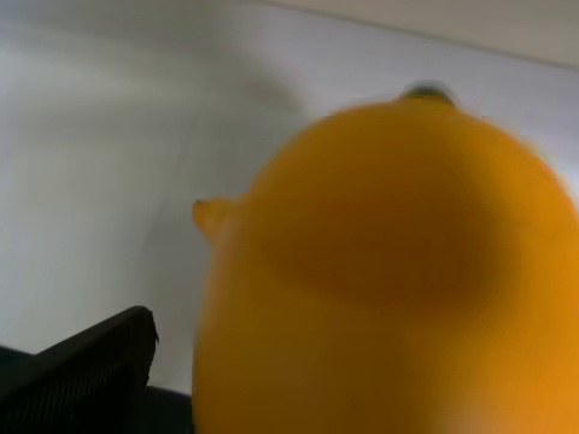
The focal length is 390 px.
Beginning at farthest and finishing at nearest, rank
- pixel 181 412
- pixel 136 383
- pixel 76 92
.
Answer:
1. pixel 76 92
2. pixel 181 412
3. pixel 136 383

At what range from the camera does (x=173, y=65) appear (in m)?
0.20

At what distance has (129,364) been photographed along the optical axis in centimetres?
9.3

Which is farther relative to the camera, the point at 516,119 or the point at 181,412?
the point at 516,119

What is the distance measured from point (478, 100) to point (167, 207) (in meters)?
0.15

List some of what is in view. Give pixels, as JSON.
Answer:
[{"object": "orange toy", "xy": [410, 277]}]

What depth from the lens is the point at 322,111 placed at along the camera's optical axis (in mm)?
183

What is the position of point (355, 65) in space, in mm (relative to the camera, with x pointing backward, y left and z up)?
(-190, -33, 74)

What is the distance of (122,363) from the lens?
9.0cm

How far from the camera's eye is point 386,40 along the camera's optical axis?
193 millimetres

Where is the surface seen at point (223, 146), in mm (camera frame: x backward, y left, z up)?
(-180, 29, 32)

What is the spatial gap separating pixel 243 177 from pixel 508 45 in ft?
0.48

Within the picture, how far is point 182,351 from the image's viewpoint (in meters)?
0.16

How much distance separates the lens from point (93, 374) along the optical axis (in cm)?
8.1

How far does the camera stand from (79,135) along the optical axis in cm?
18.6

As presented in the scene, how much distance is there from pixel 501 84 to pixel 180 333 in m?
0.18

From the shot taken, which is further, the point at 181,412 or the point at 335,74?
the point at 335,74

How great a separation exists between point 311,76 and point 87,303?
0.462ft
